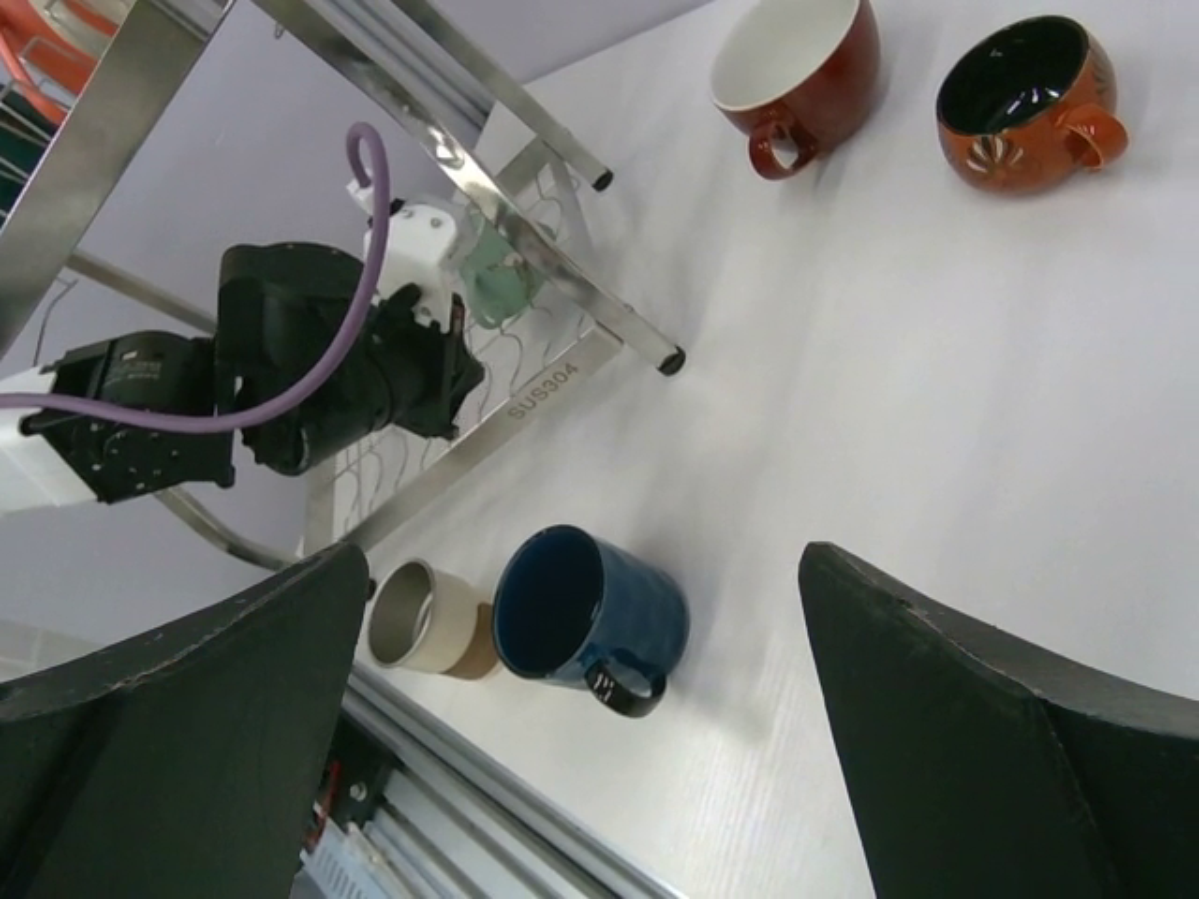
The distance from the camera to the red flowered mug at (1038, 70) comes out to 39.1 centimeters.
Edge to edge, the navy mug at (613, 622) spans 8.0 centimeters.
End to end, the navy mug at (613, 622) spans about 11.6 centimeters.
